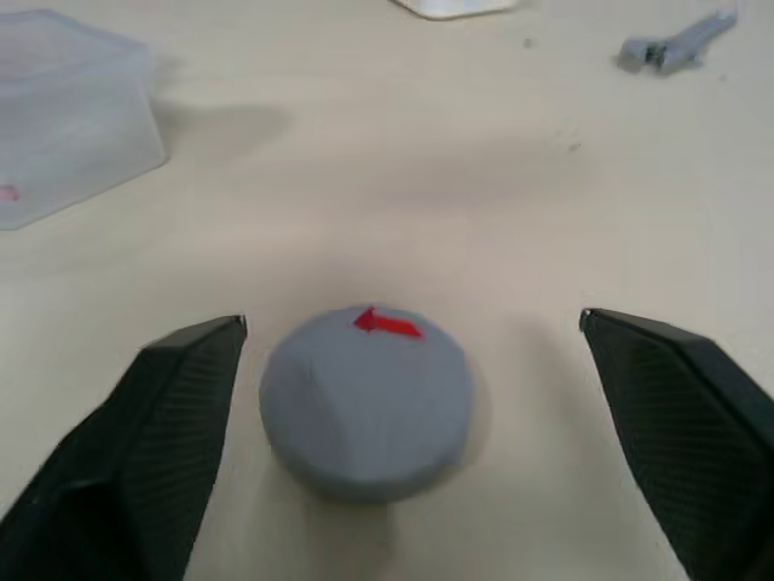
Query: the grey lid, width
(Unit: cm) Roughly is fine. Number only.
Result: 5
